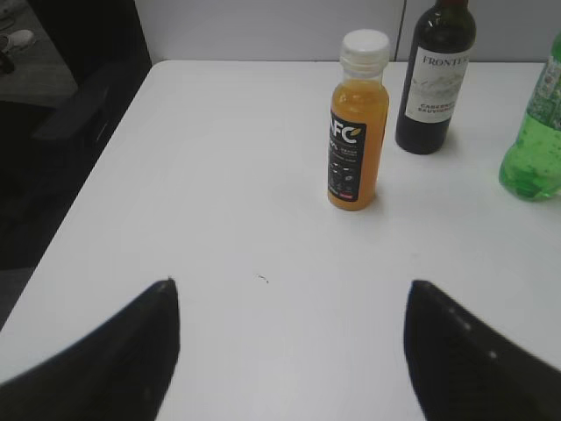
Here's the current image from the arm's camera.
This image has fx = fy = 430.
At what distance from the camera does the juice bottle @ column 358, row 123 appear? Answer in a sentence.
The camera is separated from the juice bottle @ column 358, row 123 by 38.2cm.
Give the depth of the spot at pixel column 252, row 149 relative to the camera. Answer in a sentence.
Looking through the camera, the spot at pixel column 252, row 149 is about 54.6cm away.
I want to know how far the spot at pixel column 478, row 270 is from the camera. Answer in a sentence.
The spot at pixel column 478, row 270 has a depth from the camera of 41.4cm.
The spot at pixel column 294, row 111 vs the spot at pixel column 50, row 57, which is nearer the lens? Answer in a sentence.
Out of the spot at pixel column 294, row 111 and the spot at pixel column 50, row 57, closest to the camera is the spot at pixel column 294, row 111.
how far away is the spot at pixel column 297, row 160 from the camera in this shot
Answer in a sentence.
The photo places the spot at pixel column 297, row 160 at a depth of 53.0cm.
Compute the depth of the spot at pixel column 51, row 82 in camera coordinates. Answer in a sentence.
The photo places the spot at pixel column 51, row 82 at a depth of 204.7cm.
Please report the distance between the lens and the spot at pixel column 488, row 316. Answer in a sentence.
The spot at pixel column 488, row 316 sits 38.1cm from the camera.
